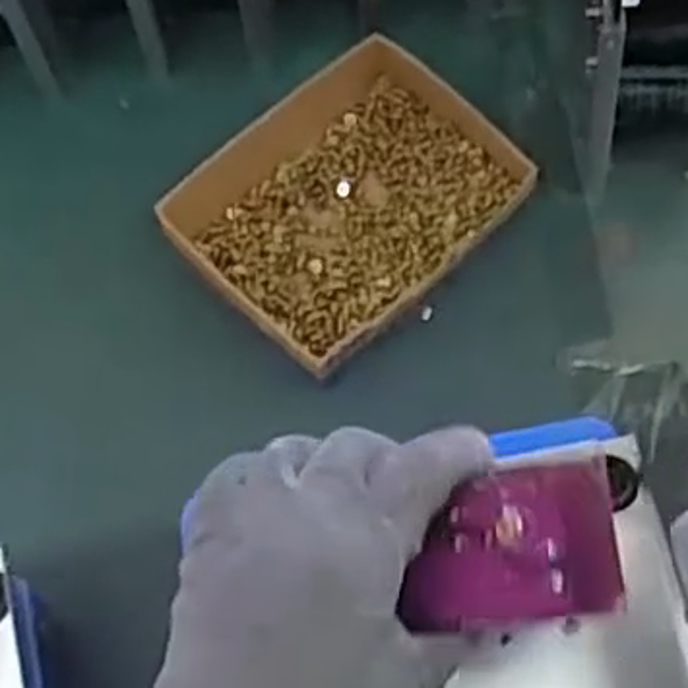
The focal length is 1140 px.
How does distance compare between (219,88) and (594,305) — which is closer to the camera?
(594,305)

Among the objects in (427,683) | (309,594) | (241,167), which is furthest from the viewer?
(241,167)

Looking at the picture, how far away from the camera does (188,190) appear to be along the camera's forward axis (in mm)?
658

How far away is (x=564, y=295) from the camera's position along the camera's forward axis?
631mm

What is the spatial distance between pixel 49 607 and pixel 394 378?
0.232 m

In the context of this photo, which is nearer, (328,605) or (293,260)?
(328,605)

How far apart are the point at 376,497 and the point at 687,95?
0.382 metres

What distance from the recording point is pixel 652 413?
0.602 m

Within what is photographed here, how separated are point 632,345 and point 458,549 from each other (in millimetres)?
377

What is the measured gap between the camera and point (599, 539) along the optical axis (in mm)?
378

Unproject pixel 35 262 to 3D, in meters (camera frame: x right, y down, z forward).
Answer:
(-0.182, -0.048, 0.682)

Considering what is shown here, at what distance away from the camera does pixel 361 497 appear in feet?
1.178

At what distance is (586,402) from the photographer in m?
0.610

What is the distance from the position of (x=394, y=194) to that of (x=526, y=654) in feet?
0.928

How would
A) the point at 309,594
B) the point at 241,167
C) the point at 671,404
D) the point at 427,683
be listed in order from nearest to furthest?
the point at 309,594, the point at 427,683, the point at 671,404, the point at 241,167

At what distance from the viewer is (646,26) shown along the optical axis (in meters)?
0.625

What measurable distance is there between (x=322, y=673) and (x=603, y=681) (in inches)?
6.97

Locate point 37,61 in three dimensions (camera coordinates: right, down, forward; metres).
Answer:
(-0.183, -0.169, 0.686)

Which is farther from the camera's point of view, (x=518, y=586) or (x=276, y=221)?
(x=276, y=221)

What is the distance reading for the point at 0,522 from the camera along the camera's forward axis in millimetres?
653

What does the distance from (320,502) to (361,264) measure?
295 mm

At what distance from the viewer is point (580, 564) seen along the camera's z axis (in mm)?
378

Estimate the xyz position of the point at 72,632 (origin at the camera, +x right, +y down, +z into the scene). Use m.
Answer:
(-0.151, 0.161, 0.644)
